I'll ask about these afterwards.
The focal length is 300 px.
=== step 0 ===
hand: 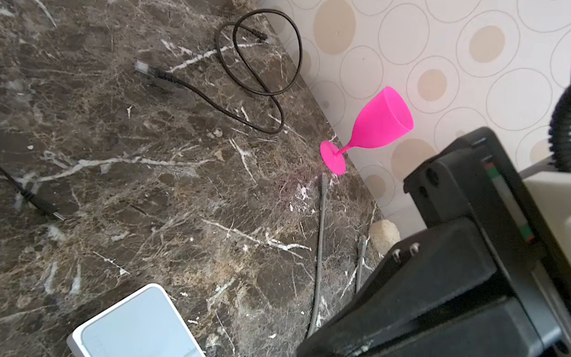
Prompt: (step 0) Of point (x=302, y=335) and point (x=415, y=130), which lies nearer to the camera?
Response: point (x=302, y=335)

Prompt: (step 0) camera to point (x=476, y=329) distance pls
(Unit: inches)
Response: 3.7

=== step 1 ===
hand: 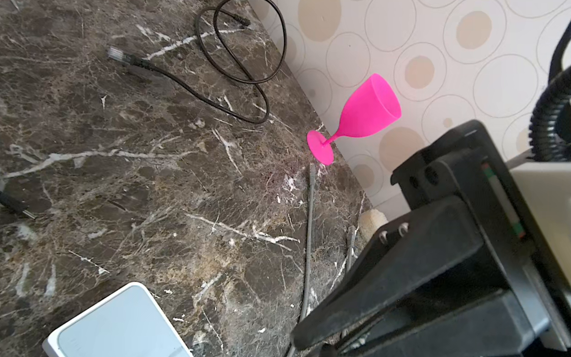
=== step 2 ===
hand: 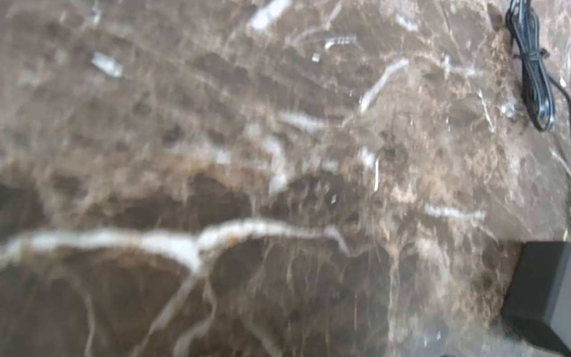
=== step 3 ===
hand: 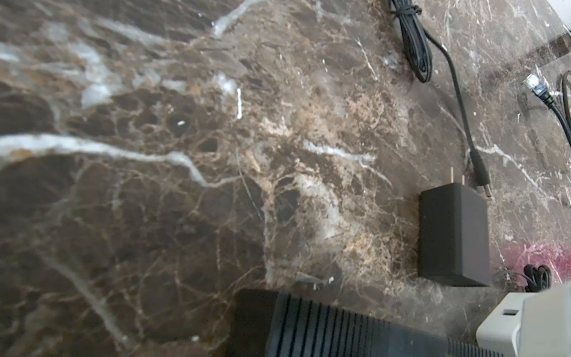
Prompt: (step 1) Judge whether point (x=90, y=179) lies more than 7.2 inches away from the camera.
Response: Yes

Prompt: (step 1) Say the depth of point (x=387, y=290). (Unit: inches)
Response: 4.2

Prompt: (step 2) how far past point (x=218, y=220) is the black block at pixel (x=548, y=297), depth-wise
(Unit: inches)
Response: 1.2

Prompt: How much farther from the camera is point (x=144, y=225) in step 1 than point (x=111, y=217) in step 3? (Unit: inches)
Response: 9.0

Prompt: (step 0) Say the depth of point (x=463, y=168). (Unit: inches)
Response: 4.2

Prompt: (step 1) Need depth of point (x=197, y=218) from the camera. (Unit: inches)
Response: 14.4

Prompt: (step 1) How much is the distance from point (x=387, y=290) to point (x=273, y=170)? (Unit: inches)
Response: 15.6

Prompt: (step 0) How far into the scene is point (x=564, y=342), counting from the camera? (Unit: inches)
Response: 3.7

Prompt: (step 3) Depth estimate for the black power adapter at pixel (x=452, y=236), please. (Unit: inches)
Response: 5.8

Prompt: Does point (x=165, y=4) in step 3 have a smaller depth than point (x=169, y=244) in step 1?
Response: Yes

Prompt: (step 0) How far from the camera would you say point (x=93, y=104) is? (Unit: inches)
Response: 14.1

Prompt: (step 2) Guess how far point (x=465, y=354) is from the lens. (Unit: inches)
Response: 5.5

